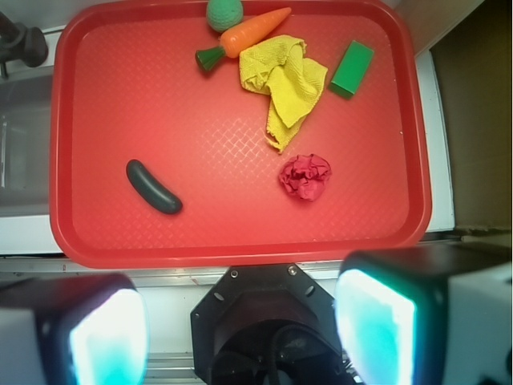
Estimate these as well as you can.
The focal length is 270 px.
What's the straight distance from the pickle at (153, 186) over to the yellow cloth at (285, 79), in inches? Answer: Around 6.9 in
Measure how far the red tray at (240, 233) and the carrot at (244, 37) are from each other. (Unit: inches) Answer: Around 8.1 in
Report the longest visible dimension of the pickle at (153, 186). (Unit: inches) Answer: Around 2.7 in
